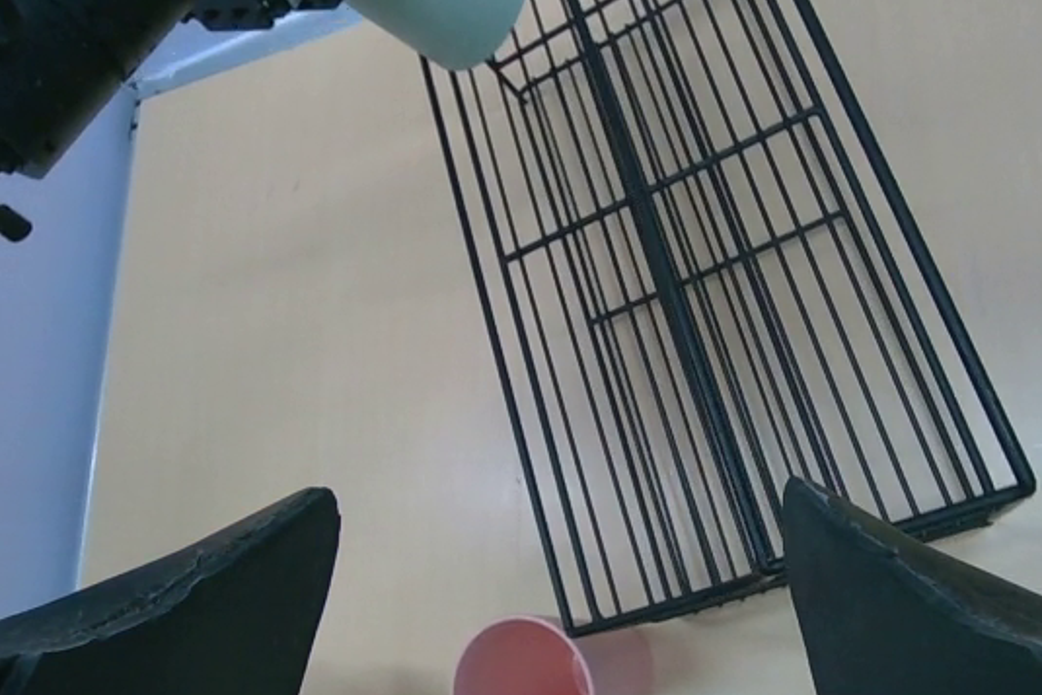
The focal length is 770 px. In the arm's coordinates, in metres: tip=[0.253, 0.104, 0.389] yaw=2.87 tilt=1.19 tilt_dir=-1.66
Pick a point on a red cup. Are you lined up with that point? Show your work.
Red cup: pixel (538, 694)
Where the gripper would land if lowered vertically: (835, 580)
Error right in the picture ~ -0.178 m
Error up in the picture ~ -0.065 m
Picture right, in the arm's axes = (cos(yaw), sin(yaw)) = (cos(2.87), sin(2.87)) = (-0.963, 0.268)
Picture up, in the arm's axes = (-sin(yaw), cos(yaw)) = (-0.268, -0.963)
Move = error right * picture right + error up * picture up = -0.178 * (-0.963, 0.268) + (-0.065) * (-0.268, -0.963) = (0.189, 0.015) m
New position = tip + move = (0.253, 0.104) + (0.189, 0.015) = (0.442, 0.119) m
Distance to move = sqrt(0.189**2 + 0.015**2) = 0.190 m
Lined up (within 0.02 m)? 0.190 >= 0.02, so no
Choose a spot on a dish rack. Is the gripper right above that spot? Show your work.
Dish rack: pixel (717, 304)
Where the gripper would land if lowered vertically: (835, 580)
Error right in the picture ~ -0.060 m
Error up in the picture ~ 0.189 m
Picture right, in the arm's axes = (cos(yaw), sin(yaw)) = (cos(2.87), sin(2.87)) = (-0.963, 0.268)
Picture up, in the arm's axes = (-sin(yaw), cos(yaw)) = (-0.268, -0.963)
Move = error right * picture right + error up * picture up = -0.060 * (-0.963, 0.268) + 0.189 * (-0.268, -0.963) = (0.007, -0.198) m
New position = tip + move = (0.253, 0.104) + (0.007, -0.198) = (0.260, -0.094) m
Distance to move = sqrt(0.007**2 + (-0.198)**2) = 0.198 m
Lined up (within 0.02 m)? 0.198 >= 0.02, so no
